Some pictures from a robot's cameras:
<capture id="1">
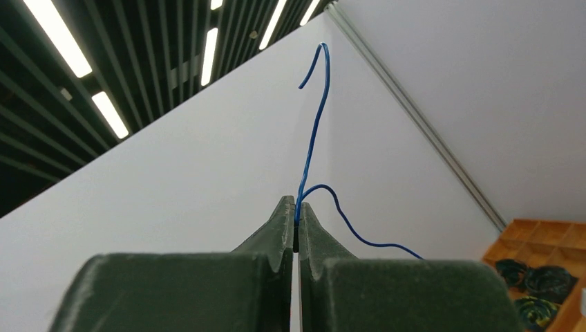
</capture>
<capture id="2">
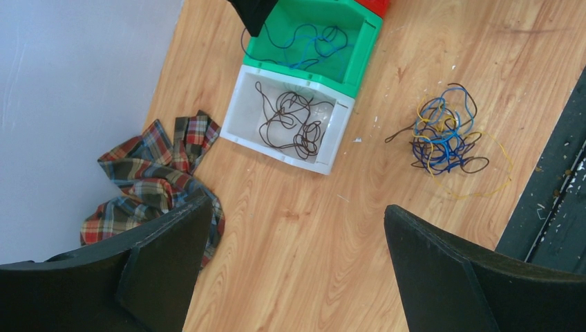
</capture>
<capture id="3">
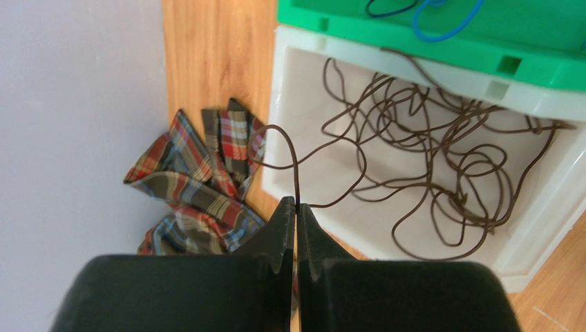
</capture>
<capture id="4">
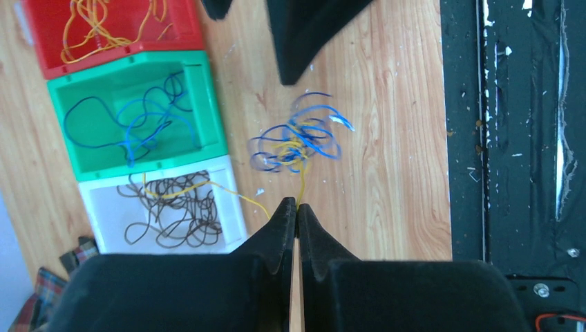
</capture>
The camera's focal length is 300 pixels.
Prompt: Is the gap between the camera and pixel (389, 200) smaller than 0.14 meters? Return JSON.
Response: {"value": false}

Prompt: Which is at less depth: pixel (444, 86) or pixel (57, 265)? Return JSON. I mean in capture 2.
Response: {"value": "pixel (57, 265)"}

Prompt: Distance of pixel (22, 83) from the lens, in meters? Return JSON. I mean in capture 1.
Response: {"value_m": 1.78}

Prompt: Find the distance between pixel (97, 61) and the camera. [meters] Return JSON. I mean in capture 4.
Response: {"value_m": 0.31}

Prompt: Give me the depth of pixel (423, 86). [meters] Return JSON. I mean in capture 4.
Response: {"value_m": 0.32}

